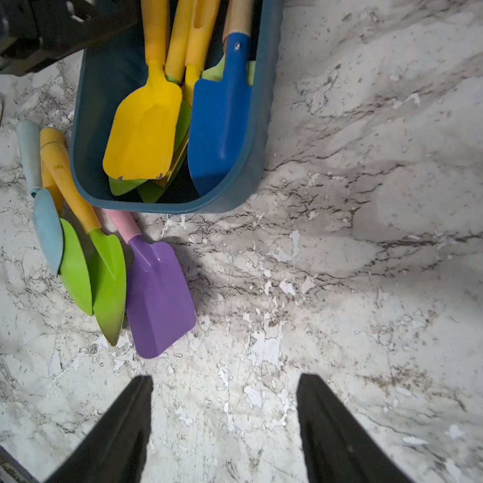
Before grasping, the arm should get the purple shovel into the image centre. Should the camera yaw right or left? left
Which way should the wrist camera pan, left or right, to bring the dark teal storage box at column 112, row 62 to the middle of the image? left
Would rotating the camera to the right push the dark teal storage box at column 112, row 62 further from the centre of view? yes
